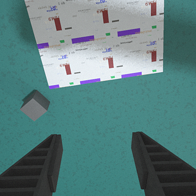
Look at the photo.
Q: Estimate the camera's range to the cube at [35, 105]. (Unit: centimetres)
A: 34.0 centimetres
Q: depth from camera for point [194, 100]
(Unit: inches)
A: 15.4 inches
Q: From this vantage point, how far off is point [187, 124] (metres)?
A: 0.419 metres
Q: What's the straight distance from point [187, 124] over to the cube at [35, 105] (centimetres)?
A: 31.3 centimetres
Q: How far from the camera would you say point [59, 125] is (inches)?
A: 15.8 inches
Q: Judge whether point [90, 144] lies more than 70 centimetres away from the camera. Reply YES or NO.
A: NO
